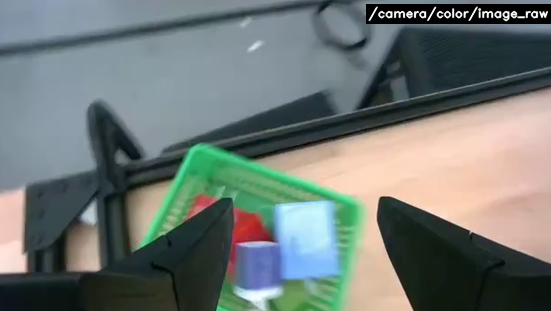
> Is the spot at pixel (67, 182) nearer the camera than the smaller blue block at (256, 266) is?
no
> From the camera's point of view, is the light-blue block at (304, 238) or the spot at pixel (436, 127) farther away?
the spot at pixel (436, 127)
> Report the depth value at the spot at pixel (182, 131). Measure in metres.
1.152 meters
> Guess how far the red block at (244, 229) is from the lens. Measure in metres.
0.226 meters
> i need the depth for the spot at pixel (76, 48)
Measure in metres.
1.283 meters
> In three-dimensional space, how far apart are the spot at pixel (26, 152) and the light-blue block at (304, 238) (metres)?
1.293 meters
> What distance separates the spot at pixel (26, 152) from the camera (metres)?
1.083 meters
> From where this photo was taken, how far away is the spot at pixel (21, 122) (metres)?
1.131 meters
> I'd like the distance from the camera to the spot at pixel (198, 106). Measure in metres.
1.205 meters
